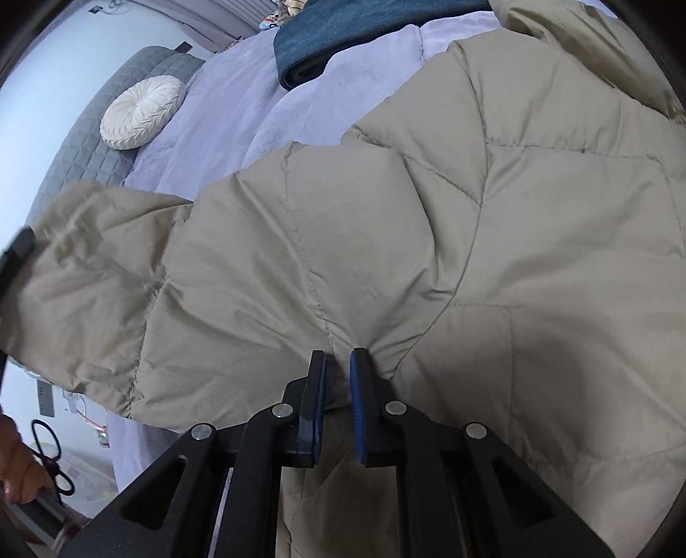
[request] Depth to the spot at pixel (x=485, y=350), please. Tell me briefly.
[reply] The depth is 0.087m.
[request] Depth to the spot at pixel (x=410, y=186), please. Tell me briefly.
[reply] The depth is 0.104m.
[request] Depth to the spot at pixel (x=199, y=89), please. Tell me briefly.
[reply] The depth is 0.625m.
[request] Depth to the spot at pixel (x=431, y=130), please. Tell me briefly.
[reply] The depth is 0.106m.
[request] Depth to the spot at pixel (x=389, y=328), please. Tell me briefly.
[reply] The depth is 0.108m.
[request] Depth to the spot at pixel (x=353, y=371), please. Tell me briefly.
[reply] The depth is 0.098m.
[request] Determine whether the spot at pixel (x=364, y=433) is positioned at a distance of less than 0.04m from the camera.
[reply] No.
